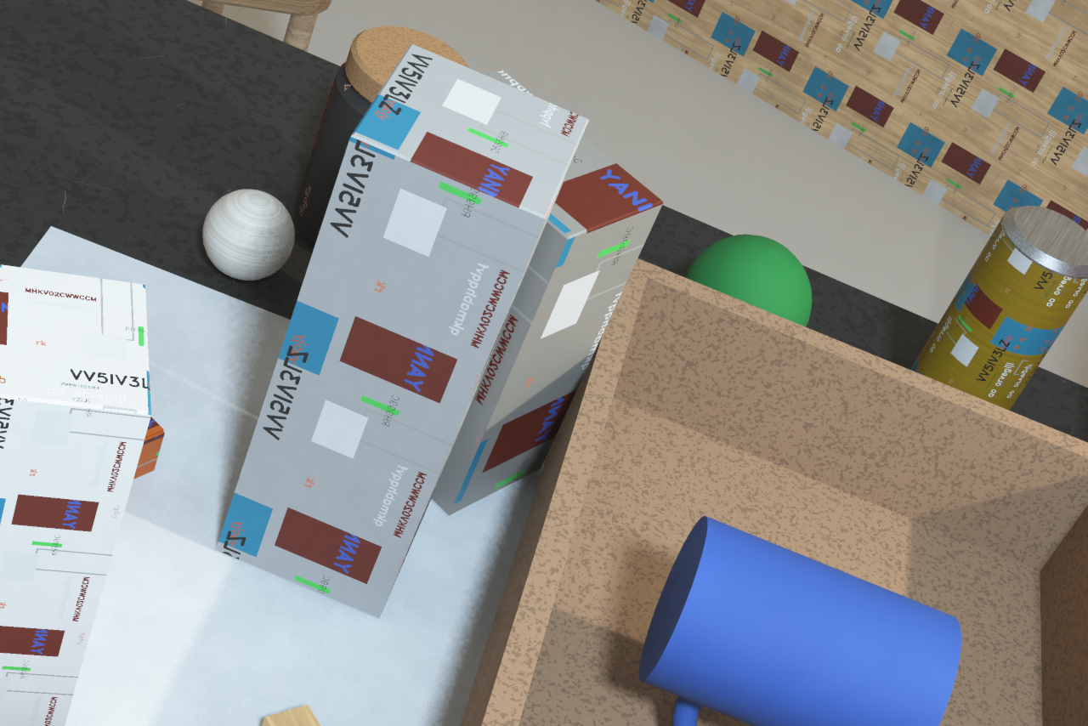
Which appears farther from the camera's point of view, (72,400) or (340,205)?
(340,205)

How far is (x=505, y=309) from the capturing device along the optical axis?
668 mm

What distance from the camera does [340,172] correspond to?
2.136ft

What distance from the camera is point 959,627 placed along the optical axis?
2.358ft

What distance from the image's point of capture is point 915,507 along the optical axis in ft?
3.034

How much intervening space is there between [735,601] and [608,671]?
0.350 ft

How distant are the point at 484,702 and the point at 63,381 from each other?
212 mm

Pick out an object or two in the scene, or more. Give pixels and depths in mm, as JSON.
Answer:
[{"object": "box", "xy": [396, 324], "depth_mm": 682}, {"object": "ball", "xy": [248, 235], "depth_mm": 872}]

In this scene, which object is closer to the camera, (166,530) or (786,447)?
(166,530)

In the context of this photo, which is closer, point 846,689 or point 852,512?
point 846,689

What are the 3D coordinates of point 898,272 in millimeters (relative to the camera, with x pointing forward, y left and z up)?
(2923, -544, 139)

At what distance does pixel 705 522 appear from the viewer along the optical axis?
0.722 metres

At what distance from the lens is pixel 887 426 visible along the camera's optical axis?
2.954 ft

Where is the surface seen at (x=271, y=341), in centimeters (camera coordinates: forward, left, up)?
(87.5, 12.5, 1.0)

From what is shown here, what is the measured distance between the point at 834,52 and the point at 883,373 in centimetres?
229.2

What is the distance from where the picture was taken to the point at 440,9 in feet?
10.054

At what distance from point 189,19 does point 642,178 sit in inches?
73.13

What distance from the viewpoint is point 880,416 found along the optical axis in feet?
2.946
